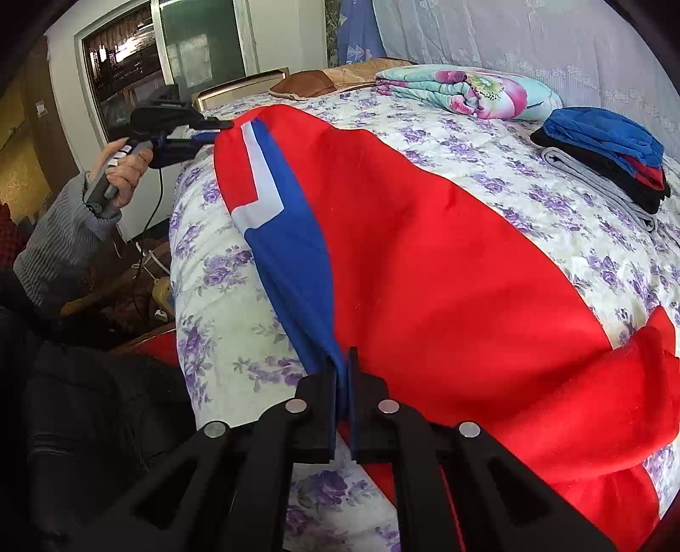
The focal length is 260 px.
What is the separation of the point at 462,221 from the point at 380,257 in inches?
2.39

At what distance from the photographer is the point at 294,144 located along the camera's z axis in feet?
0.75

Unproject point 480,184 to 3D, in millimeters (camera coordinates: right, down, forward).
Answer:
(152, -115, 243)

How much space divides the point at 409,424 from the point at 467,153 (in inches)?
14.14

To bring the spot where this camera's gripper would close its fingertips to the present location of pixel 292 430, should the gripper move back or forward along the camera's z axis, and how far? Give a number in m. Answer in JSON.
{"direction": "back", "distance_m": 0.060}

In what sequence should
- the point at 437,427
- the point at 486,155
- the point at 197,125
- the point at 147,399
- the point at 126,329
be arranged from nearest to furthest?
the point at 437,427 → the point at 147,399 → the point at 197,125 → the point at 486,155 → the point at 126,329

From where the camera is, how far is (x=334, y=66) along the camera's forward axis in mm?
1328

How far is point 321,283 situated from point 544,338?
0.414ft

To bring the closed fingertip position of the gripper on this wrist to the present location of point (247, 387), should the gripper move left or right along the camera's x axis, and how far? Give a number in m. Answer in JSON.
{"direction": "left", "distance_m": 0.048}

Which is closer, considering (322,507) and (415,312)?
(322,507)

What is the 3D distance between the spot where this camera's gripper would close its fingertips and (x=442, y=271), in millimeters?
70

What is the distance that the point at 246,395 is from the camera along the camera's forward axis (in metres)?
0.11

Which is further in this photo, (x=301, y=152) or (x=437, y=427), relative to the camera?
(x=301, y=152)

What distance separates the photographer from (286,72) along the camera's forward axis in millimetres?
1253

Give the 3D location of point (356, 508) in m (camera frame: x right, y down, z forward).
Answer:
(0.006, 0.088, 0.078)

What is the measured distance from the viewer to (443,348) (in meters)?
0.11

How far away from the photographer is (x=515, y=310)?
111mm

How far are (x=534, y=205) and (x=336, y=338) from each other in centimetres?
25.4

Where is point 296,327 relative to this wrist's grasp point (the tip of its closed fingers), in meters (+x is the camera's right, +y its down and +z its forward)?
(-0.024, -0.017, 0.003)

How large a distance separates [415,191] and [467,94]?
469mm

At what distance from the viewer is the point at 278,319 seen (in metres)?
0.14

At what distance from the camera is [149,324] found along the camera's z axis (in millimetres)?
444

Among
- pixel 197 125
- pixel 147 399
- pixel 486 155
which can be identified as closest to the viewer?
pixel 147 399

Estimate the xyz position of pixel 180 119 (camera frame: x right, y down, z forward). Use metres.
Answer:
(-0.206, -0.218, 0.234)

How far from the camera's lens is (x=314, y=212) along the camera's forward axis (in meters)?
0.18

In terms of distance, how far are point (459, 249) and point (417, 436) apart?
0.360ft

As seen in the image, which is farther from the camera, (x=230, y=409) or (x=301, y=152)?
(x=301, y=152)
